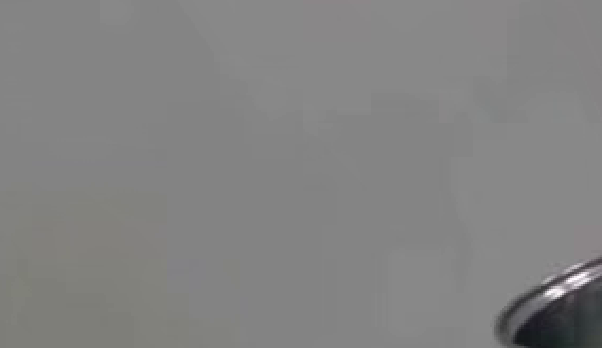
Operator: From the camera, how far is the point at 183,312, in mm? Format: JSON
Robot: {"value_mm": 639}
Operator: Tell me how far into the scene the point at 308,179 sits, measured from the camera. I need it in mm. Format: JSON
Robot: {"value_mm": 667}
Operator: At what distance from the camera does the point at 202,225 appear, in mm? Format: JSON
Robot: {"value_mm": 648}
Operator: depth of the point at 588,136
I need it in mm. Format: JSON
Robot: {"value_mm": 705}
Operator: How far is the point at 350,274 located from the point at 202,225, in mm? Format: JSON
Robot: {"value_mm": 146}
